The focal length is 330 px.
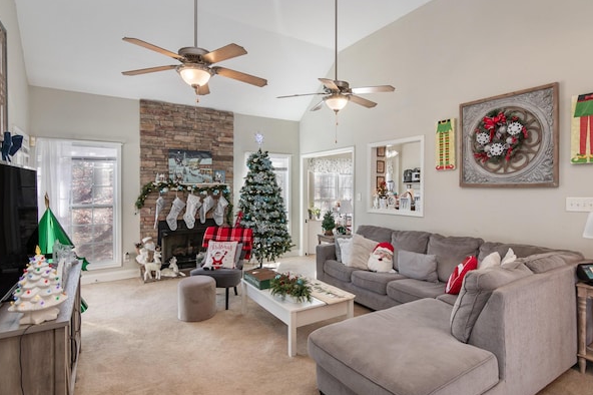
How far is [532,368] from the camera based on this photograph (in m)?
2.11

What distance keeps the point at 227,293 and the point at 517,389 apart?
9.79 feet

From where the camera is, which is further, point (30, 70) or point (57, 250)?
point (30, 70)

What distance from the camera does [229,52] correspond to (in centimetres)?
239

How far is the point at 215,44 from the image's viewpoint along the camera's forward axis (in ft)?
16.0

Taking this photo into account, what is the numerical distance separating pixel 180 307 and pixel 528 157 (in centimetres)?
391

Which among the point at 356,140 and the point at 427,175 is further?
the point at 356,140

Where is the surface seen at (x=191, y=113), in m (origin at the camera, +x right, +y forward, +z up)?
(-1.83, 5.90, 1.47)

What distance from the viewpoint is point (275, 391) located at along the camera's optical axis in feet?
7.86

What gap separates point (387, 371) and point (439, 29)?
3944mm

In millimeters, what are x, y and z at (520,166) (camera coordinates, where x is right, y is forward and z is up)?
(2271, 3323, 310)

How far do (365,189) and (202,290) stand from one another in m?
2.88

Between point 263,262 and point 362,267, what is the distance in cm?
271

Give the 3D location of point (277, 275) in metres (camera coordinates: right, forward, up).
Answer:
(-0.19, 3.45, -0.80)

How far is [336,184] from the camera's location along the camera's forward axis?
742cm

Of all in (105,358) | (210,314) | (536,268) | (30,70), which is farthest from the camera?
(30,70)

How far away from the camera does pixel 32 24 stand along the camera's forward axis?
161 inches

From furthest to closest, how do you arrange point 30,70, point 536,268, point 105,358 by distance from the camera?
point 30,70 > point 105,358 > point 536,268

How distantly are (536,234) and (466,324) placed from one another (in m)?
1.82

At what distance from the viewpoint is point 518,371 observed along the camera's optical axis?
6.54 feet

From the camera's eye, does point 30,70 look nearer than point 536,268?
No

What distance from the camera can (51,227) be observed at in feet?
10.9

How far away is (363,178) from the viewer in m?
5.29
